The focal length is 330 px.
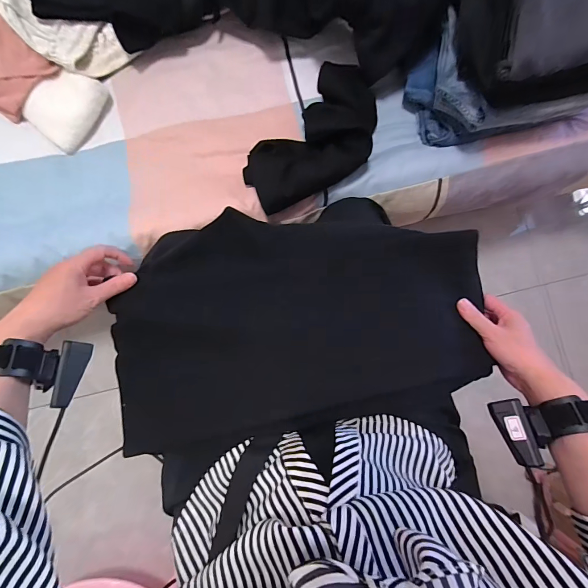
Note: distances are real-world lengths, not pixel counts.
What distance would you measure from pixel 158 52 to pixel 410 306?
628mm

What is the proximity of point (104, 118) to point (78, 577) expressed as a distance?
1.014 m

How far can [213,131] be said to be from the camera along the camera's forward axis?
60.8 centimetres

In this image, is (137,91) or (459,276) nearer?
(459,276)

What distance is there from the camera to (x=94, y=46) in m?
0.578

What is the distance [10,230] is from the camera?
53.8 centimetres

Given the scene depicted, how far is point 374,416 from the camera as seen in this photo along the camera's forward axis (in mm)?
391

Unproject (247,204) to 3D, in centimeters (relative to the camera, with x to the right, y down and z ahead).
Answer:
(-7.7, -15.1, 55.8)

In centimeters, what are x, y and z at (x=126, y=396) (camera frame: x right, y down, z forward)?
(-20.0, 12.3, 39.8)

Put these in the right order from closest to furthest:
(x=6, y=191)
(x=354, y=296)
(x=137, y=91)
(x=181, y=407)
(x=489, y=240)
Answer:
(x=181, y=407)
(x=354, y=296)
(x=6, y=191)
(x=137, y=91)
(x=489, y=240)

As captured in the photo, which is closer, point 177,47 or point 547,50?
point 547,50

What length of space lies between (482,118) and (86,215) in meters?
0.654

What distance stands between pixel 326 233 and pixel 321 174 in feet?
0.409

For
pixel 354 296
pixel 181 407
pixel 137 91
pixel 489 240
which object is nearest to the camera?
pixel 181 407

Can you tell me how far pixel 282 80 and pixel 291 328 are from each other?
0.492 meters

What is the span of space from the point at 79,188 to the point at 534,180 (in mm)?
839

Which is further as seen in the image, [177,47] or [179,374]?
[177,47]

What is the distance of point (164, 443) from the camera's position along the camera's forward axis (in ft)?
1.306

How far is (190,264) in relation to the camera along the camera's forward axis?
0.438 meters

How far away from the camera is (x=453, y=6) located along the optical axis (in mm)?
527

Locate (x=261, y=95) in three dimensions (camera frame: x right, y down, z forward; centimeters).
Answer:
(-6.4, -38.6, 64.7)

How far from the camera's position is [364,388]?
1.445 feet

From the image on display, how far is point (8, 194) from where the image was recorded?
1.784 ft
